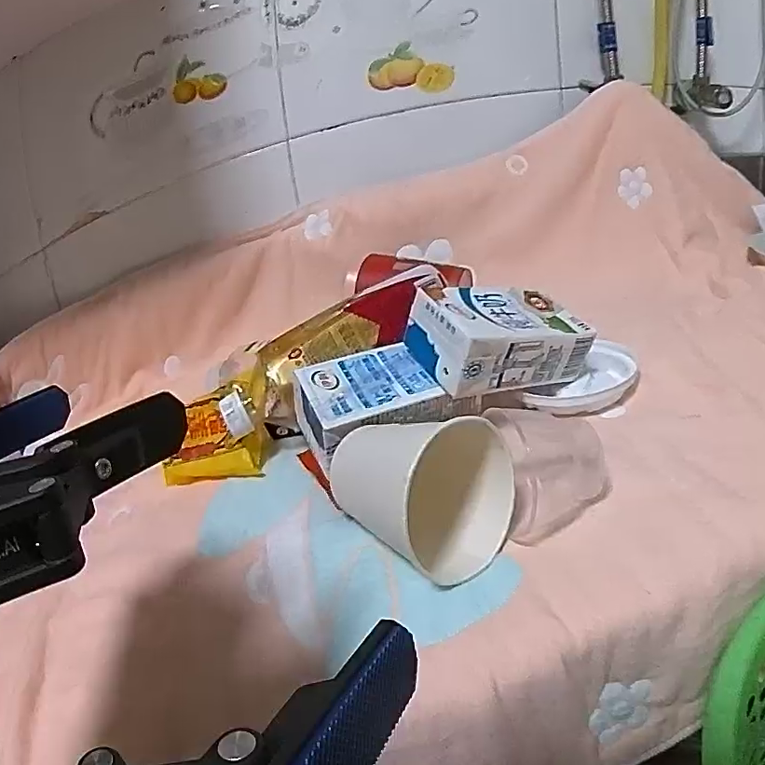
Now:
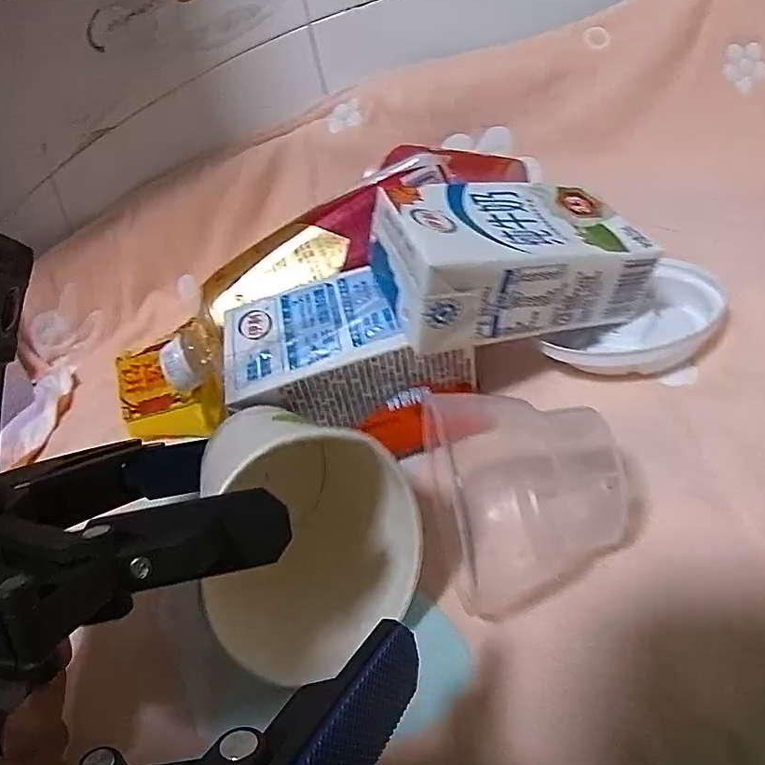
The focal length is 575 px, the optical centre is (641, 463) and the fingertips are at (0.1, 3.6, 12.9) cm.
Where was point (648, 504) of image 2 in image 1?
[609, 477]
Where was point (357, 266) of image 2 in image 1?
[391, 342]
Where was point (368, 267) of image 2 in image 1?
[402, 343]
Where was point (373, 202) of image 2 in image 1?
[410, 297]
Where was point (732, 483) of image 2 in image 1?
[658, 463]
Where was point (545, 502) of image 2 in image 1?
[544, 484]
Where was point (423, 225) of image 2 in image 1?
[456, 314]
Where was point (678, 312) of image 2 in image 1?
[605, 374]
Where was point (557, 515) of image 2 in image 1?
[552, 491]
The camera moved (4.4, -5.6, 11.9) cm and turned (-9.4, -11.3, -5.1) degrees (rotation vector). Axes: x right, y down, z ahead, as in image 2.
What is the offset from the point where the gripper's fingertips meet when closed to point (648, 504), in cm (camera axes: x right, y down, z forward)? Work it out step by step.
In image 1: (609, 477)
Lens distortion: small
With the camera's turn undone = (609, 477) rotated by (9.4, 11.3, 5.1) degrees = (726, 384)
Parallax in y = 384 - 504 = -120 px
Pixels from centre = 384 - 463 = -79 px
Depth = (focal length * move down - pixels from centre * move ahead) / parallax = (575 * (-5.6) - (-79) * 11.9) / (-120) = (-3220 - (-940.1)) / (-120) = -2279.9 / (-120) = 19.0 cm
Right of the camera = (x - centre x) * depth / focal length = (648 - 641) * 19.0 / 575 = 0.2 cm
Down from the camera = (y - centre y) * depth / focal length = (504 - 463) * 19.0 / 575 = 1.4 cm
From the fingertips = (right, down, depth) - fingertips = (0.2, 1.4, 19.0) - (0.1, 3.6, 12.9) = (0.1, -2.2, 6.1) cm
Would closing now pinch that exact spot? no
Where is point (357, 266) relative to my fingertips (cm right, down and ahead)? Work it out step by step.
In image 1: (391, 342)
Lens distortion: large, but it has little effect on this depth
With the camera's turn undone = (391, 342) rotated by (9.4, 11.3, 5.1) degrees = (523, 233)
Parallax in x = 523 - 357 = 166 px
Pixels from centre = 523 - 641 = -118 px
Depth = (focal length * move right - pixels from centre * move ahead) / parallax = (575 * 4.4 - (-118) * 11.9) / 166 = (2530 - (-1404.2)) / 166 = 3934.2 / 166 = 23.7 cm
Right of the camera ≈ -13.4 cm
Down from the camera ≈ -9.4 cm
From the fingertips = (right, down, depth) - fingertips = (-13.4, -9.4, 23.7) - (0.1, 3.6, 12.9) = (-13.5, -13.0, 10.8) cm
Would closing now pinch that exact spot? no
